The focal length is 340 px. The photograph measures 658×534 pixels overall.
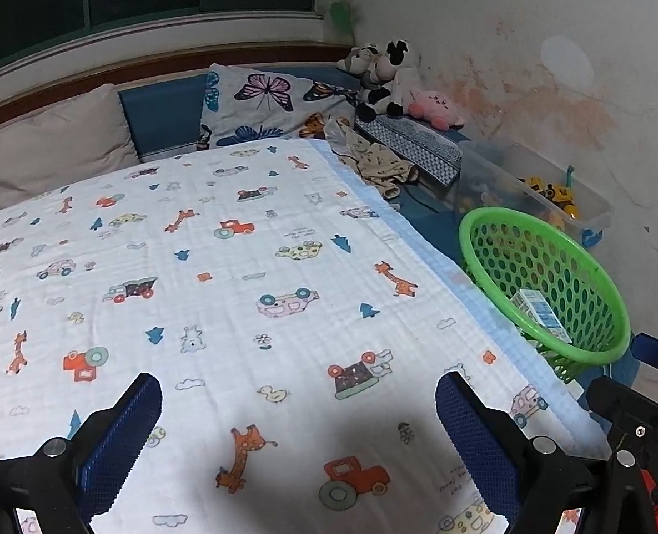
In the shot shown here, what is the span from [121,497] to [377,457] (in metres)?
0.17

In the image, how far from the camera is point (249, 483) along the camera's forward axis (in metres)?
0.17

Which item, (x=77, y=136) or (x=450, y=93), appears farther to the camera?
(x=450, y=93)

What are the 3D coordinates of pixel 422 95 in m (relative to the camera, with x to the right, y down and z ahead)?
(0.367, -0.652, 1.158)

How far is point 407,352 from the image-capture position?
26.3 centimetres

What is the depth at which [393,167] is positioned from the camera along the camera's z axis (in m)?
1.14

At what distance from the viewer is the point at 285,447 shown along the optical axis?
7.69 inches

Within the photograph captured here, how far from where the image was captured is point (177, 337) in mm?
253

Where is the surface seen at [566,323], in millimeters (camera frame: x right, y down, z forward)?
(374, 83, 436)

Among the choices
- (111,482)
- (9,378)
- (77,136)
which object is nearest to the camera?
(111,482)

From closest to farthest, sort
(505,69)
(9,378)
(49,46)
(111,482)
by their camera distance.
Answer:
(111,482) < (9,378) < (505,69) < (49,46)

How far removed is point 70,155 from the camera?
2.710 ft

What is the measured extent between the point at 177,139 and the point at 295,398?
1172 millimetres

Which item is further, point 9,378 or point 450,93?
point 450,93

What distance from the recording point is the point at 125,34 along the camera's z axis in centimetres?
125.5

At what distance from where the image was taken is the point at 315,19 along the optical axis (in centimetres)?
170.3

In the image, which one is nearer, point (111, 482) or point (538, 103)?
point (111, 482)

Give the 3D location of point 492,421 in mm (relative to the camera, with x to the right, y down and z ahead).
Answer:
(46, 42, 79)

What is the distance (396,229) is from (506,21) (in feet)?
3.39

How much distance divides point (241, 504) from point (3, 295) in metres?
0.35

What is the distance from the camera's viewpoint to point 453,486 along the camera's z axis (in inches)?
7.06

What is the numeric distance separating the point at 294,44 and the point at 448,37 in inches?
32.21

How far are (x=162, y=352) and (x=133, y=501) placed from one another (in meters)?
0.12
